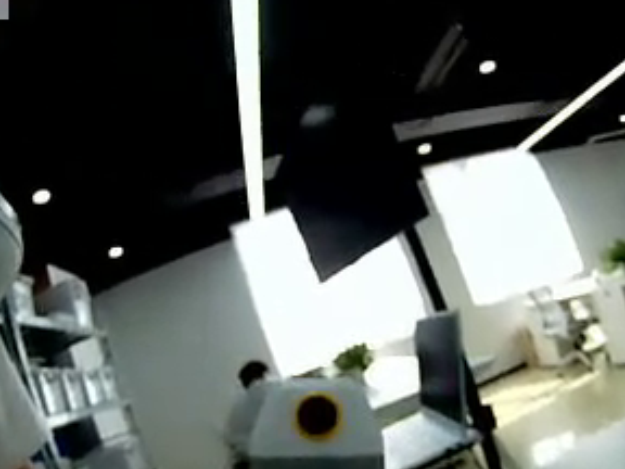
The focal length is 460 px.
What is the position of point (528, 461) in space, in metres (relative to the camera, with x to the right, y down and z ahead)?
(1.368, 1.338, 2.393)

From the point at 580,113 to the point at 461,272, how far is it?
2.799 m

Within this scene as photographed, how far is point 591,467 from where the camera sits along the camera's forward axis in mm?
632

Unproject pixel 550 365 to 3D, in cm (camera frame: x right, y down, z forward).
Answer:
(254.9, 127.5, 432.1)

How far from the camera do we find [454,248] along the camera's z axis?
4889 mm

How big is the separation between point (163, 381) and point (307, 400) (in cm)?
428.5

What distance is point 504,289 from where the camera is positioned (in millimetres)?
4768

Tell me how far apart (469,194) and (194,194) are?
302.6 cm

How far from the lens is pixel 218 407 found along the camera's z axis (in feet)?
13.251

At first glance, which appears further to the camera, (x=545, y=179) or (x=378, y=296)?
(x=545, y=179)

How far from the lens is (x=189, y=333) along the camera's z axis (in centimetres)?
426.2

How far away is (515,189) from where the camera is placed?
5141 mm

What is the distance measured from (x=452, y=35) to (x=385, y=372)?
2827 millimetres

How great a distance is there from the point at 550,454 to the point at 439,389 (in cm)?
205.3

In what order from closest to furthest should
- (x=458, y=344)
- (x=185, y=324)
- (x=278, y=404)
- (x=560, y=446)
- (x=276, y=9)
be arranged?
(x=278, y=404), (x=458, y=344), (x=560, y=446), (x=276, y=9), (x=185, y=324)

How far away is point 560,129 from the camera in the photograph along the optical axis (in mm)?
5323

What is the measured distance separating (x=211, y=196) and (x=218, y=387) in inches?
70.23

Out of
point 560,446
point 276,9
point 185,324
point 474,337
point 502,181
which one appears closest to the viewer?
point 560,446

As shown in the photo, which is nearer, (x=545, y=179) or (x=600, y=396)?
(x=600, y=396)

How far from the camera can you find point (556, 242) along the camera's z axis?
4954 millimetres

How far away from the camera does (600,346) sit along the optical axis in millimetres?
3896

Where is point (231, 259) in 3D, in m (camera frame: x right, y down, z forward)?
(-0.798, 0.234, 4.516)
